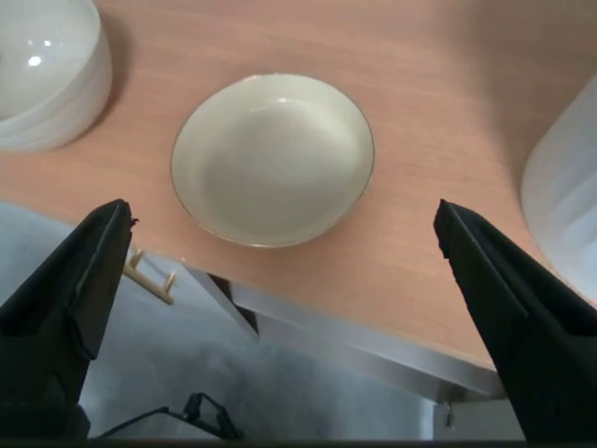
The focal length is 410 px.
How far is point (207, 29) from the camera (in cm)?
41.4
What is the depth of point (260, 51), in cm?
38.9
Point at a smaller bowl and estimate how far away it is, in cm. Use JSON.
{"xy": [273, 156], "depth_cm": 32.7}
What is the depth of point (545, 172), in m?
0.232
